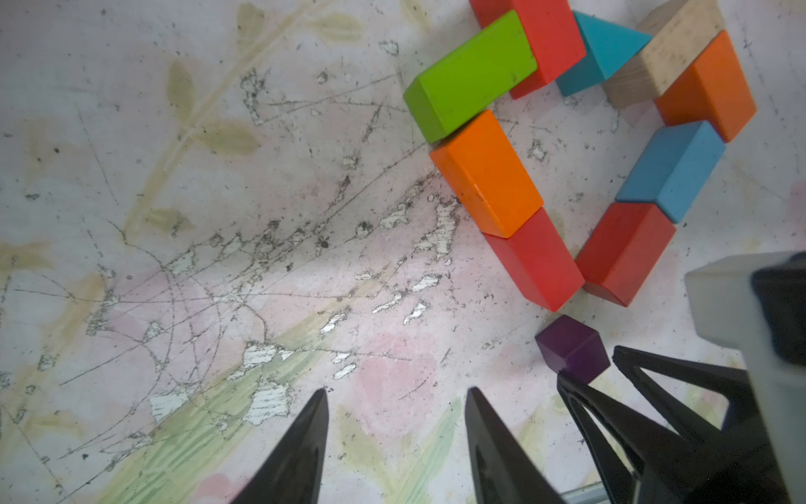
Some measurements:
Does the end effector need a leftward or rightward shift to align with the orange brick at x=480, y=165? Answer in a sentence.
Horizontally, the orange brick at x=480, y=165 is offset from the gripper to the right.
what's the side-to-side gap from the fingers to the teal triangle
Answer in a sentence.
The left-right offset of the teal triangle with respect to the end effector is 4.7 inches to the right.
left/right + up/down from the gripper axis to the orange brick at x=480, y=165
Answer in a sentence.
The in-plane displacement from the gripper axis to the orange brick at x=480, y=165 amounts to 1.7 inches to the right and 2.2 inches up.
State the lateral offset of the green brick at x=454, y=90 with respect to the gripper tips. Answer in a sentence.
Centering the tool tip on the green brick at x=454, y=90 calls for a sideways translation of 1.1 inches to the right.
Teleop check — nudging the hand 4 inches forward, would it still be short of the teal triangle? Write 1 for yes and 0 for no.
1
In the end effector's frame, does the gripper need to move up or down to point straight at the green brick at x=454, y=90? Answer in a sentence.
In gripper coordinates, the vertical direction toward the green brick at x=454, y=90 is up.
